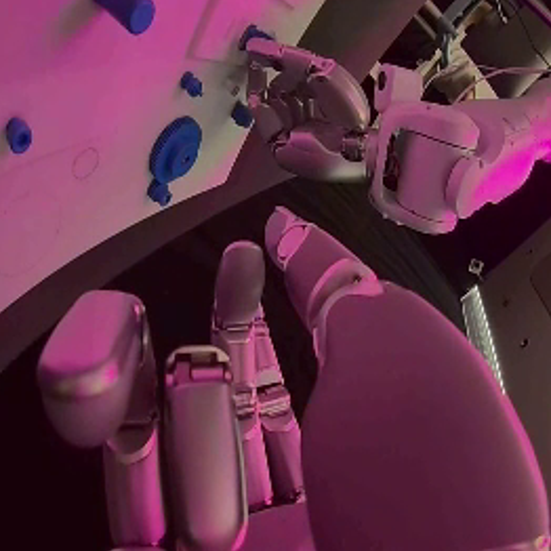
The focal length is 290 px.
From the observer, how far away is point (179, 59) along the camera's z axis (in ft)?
0.685

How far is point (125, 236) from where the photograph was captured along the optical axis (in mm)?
315

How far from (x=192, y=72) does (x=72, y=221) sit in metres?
0.144

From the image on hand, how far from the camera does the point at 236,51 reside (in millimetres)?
245

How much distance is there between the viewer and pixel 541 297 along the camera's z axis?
1.552 meters

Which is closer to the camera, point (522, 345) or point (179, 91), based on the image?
point (179, 91)

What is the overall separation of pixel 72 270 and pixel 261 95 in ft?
0.776

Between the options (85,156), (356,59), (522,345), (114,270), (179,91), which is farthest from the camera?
(522,345)

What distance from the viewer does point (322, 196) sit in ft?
6.019

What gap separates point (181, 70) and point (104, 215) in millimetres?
127

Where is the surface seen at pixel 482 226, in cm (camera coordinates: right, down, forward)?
(198.7, -46.7, 229.5)

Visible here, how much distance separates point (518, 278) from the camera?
75.05 inches

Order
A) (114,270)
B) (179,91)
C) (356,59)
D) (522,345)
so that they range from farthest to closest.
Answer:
1. (522,345)
2. (356,59)
3. (114,270)
4. (179,91)

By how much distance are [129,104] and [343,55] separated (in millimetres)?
403

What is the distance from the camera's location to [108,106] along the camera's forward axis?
18.0 cm

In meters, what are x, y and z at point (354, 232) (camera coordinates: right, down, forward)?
(0.537, -0.247, 1.910)

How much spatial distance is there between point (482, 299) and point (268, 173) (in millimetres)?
2554

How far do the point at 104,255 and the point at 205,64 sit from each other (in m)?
0.193

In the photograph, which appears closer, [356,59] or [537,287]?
[356,59]

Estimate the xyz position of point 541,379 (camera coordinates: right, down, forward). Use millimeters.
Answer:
(1649, 458, 1200)

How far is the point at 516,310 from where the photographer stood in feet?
5.732

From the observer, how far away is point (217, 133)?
337mm

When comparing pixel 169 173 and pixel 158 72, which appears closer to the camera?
pixel 158 72
